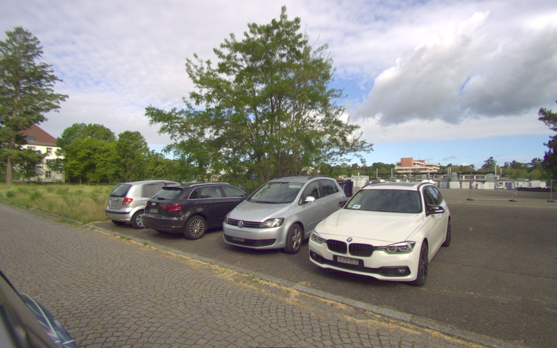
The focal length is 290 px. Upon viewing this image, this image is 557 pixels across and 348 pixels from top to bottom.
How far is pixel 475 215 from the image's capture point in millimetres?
11596

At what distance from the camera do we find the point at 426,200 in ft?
16.9

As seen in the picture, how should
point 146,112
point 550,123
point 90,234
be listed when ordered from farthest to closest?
point 550,123 > point 146,112 > point 90,234

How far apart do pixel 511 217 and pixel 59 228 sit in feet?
52.3

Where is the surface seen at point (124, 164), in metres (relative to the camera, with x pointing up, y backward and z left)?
(1.82, -64.05, 33.14)

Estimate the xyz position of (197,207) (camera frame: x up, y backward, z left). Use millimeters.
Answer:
(-860, -7395, 1972)

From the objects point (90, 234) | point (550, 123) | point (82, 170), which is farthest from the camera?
point (82, 170)

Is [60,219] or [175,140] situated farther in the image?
[175,140]

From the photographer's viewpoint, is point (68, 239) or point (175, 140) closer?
point (68, 239)

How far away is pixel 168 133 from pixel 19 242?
26.7 ft

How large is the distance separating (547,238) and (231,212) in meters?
7.79

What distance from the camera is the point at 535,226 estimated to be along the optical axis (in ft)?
29.4

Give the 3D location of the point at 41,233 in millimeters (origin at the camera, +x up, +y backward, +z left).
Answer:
(-1708, -8485, 6823)

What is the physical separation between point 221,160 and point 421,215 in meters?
9.62

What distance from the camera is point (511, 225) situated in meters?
8.87

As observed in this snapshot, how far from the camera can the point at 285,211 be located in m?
6.06

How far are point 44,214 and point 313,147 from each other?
1352 centimetres

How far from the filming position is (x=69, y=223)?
35.0 feet

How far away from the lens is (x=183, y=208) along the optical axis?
23.7ft

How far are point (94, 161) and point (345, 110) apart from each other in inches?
2616

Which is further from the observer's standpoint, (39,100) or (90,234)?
(39,100)

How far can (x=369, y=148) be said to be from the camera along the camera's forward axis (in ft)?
55.7

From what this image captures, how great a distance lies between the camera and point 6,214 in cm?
1378
